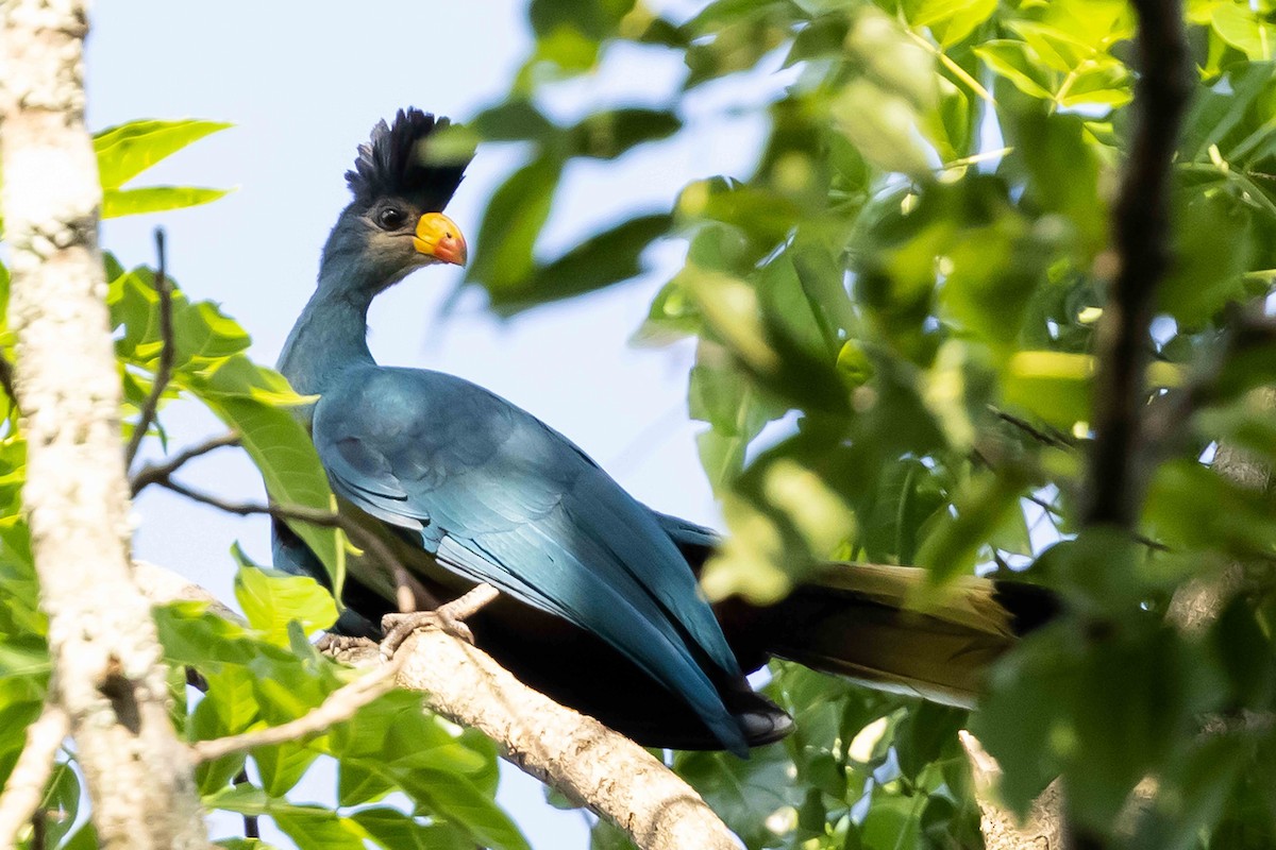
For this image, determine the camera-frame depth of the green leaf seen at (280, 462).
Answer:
1.545 metres.
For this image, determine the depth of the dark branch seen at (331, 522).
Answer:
1.481 metres.
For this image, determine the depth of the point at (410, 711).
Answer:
1.549 metres.
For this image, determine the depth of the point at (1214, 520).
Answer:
1.093 metres.
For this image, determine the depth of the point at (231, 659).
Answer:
1.525 metres.
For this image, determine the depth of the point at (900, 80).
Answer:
1.105 metres.
